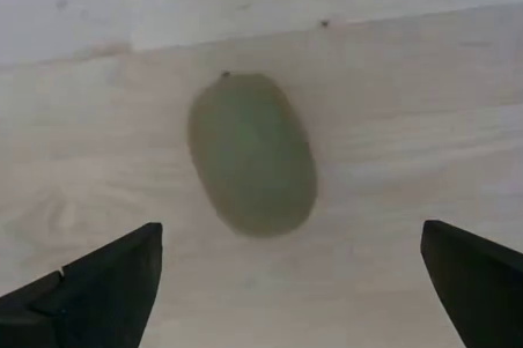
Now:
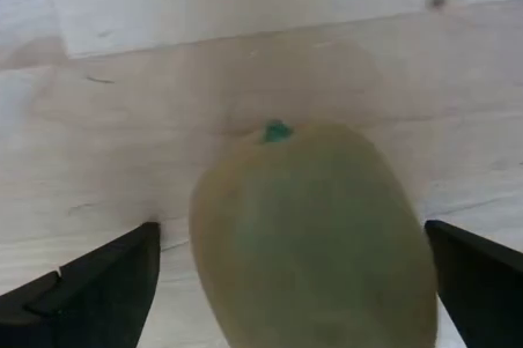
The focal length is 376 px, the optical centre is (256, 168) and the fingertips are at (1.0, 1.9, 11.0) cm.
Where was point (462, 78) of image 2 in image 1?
[339, 66]
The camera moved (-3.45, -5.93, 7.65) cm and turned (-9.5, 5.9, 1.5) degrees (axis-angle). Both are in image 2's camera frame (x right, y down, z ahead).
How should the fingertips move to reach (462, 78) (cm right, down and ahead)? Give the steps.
Match in image 1: (339, 66)
Lens distortion: small
Without the rotation = (339, 66) rotated by (9.5, -5.9, -1.5) degrees = (299, -4)
Disparity in x = 299 - 462 = -163 px
Pixels from centre = 299 - 256 = 43 px
Depth = (focal length * move right - pixels from centre * move ahead) / disparity = (376 * (-3.45) - 43 * 7.65) / (-163) = (-1297.2 - 328.95) / (-163) = -1626.15 / (-163) = 10.0 cm
Right of the camera = (x - centre x) * depth / focal length = (462 - 256) * 10.0 / 376 = 5.5 cm
Down from the camera = (y - centre y) * depth / focal length = (78 - 168) * 10.0 / 376 = -2.4 cm
Offset = (right, down, depth) - fingertips = (5.5, -2.4, 10.0) - (1.0, 1.9, 11.0) = (4.5, -4.3, -1.0) cm
If I closed now, would that point be between the fingertips? no
